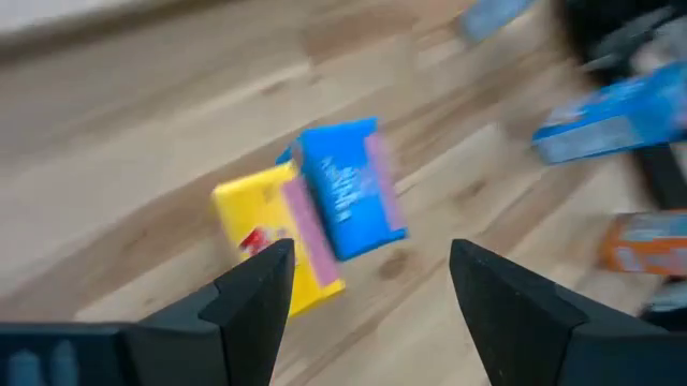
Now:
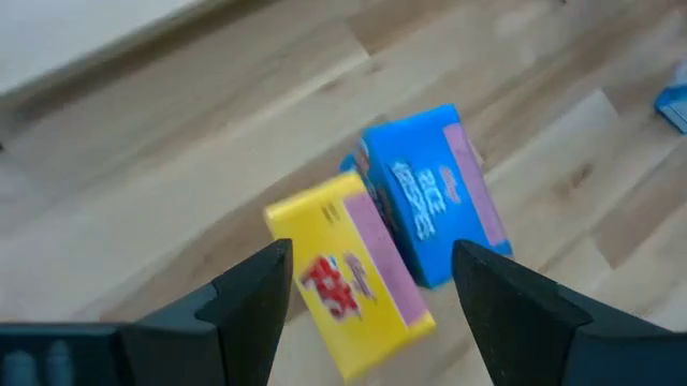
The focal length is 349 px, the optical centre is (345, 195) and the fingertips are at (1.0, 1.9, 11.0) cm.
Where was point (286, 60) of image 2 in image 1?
[237, 58]
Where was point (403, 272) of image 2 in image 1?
[323, 246]
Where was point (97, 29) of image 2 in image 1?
out of view
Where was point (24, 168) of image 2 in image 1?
out of view
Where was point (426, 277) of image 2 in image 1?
[341, 251]
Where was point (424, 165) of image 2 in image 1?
[347, 164]
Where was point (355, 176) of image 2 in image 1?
[292, 167]
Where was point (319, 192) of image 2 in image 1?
[261, 177]
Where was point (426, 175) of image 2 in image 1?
[348, 172]
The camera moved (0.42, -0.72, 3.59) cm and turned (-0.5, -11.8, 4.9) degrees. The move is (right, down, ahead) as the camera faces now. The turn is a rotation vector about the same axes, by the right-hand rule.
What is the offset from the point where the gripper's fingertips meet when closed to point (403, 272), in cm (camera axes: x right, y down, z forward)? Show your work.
Match in image 1: (323, 246)
Lens distortion: small
Without the rotation = (323, 246) rotated by (0.5, 11.8, -4.9) degrees = (400, 242)
Parallax in y = 242 - 272 = -30 px
Pixels from centre = 242 - 195 = 47 px
Depth = (focal length * move down - pixels from centre * move ahead) / parallax = (349 * (-0.72) - 47 * 3.59) / (-30) = (-251.28 - 168.73) / (-30) = -420.01 / (-30) = 14.0 cm
Right of the camera = (x - centre x) * depth / focal length = (403 - 345) * 14.0 / 349 = 2.3 cm
Down from the camera = (y - centre y) * depth / focal length = (272 - 195) * 14.0 / 349 = 3.1 cm
Offset = (right, down, depth) - fingertips = (2.3, 3.1, 14.0) - (1.0, 1.9, 11.0) = (1.3, 1.2, 3.0) cm
Between the fingers? no
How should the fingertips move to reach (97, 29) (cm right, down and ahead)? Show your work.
Match in image 1: out of view, so can't triangulate
Estimated depth: about 19.8 cm
Right of the camera: about -14.3 cm
Down from the camera: about -9.6 cm
Offset = (right, down, depth) - fingertips = (-14.3, -9.6, 19.8) - (1.0, 1.9, 11.0) = (-15.3, -11.5, 8.8) cm
Between the fingers? no
